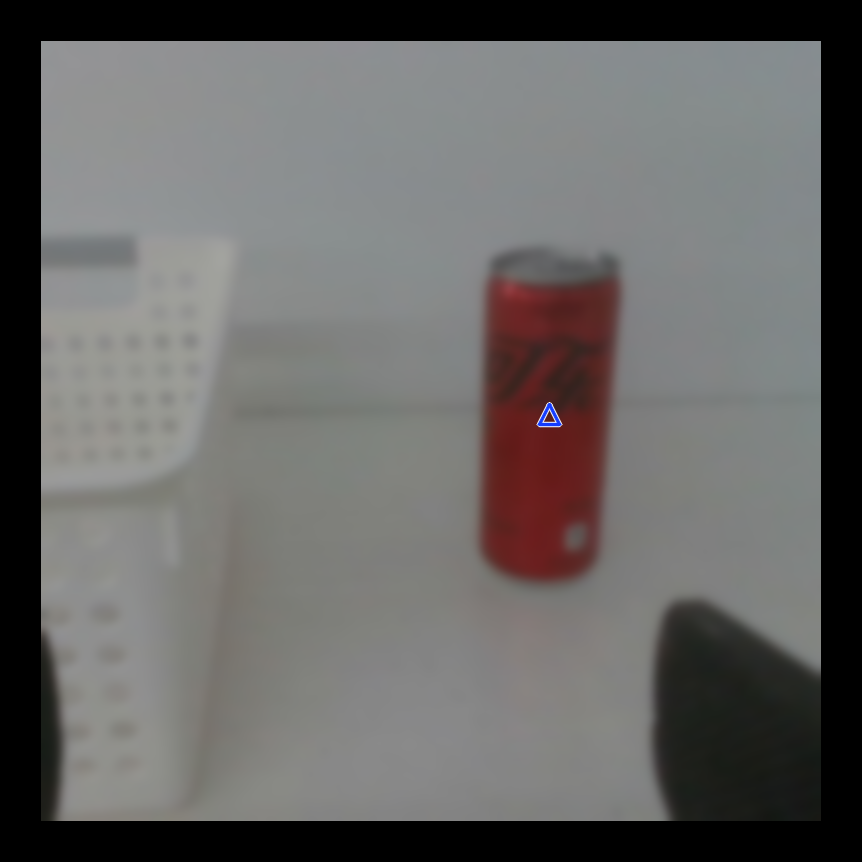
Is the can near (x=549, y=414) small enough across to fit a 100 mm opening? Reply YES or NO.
YES
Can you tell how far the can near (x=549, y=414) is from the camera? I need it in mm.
approx. 402 mm
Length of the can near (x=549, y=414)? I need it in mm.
approx. 148 mm
